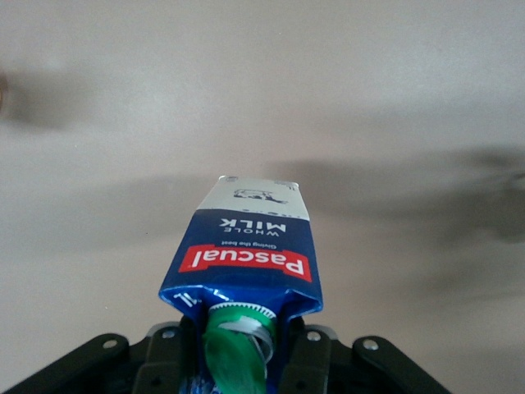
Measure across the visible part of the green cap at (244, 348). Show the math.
Physical size ≈ 2.6 cm
Edge pixels: (204, 348), (272, 348)
Apparent size = 272 - 204 = 68 px
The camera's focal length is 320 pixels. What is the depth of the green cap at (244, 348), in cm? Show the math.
Distance from the camera = focal length * physical size / apparent size = 320 * 2.6 / 68 = 12.2 cm
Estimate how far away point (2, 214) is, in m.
0.481
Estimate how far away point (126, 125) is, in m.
0.446
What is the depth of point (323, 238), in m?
0.497
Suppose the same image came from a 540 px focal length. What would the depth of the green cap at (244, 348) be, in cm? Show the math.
Distance from the camera = focal length * physical size / apparent size = 540 * 2.6 / 68 = 20.6 cm
